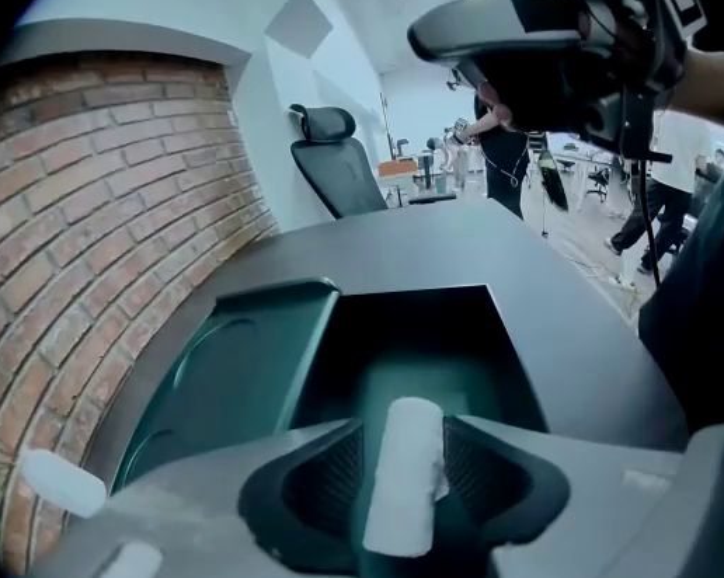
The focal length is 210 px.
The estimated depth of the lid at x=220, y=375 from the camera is 0.129 meters.
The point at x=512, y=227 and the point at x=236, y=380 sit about 0.447 meters from each other.
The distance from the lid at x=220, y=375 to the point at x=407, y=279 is 0.224 meters.
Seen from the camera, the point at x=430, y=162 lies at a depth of 3.213 meters.
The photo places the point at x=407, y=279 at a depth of 0.272 meters.
